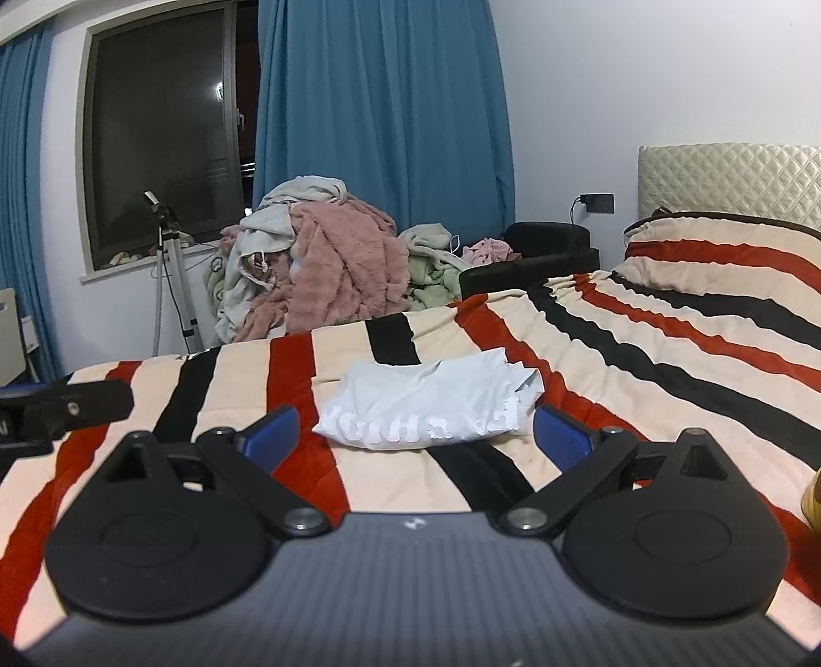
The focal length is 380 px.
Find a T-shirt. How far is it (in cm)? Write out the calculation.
Location: (432, 405)
Edge pixels: (319, 413), (543, 390)
Apparent size = sqrt((543 - 319)^2 + (413 - 390)^2) = 225 px
Real size: about 30.4 cm
Distance = focal length * real size / apparent size = 380 * 30.4 / 225 = 51.3 cm
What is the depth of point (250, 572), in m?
0.041
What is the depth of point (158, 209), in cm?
123.3
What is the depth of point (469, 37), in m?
1.761
